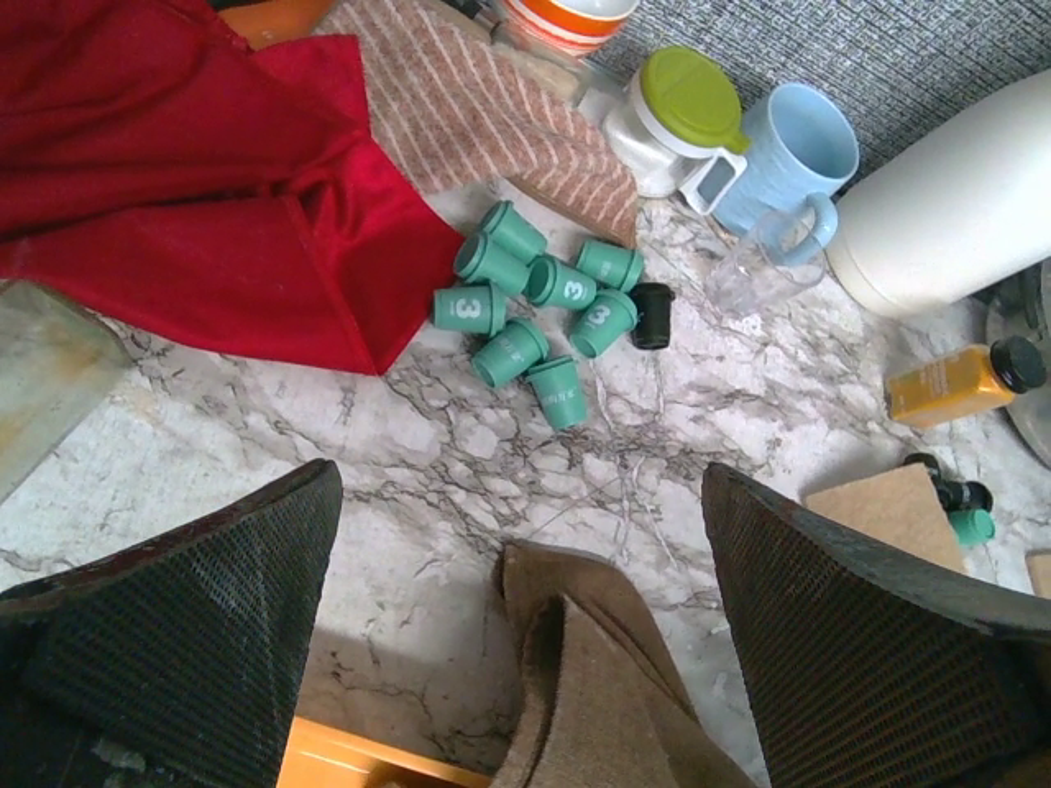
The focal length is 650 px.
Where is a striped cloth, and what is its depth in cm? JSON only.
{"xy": [457, 119], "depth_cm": 42.1}
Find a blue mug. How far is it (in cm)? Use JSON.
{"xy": [797, 114], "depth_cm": 50.2}
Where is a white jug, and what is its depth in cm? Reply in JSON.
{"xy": [950, 217], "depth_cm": 49.2}
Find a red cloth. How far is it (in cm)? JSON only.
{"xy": [199, 184], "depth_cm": 35.5}
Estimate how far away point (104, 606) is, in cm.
7.0
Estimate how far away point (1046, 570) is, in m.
0.560
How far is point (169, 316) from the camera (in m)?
0.315
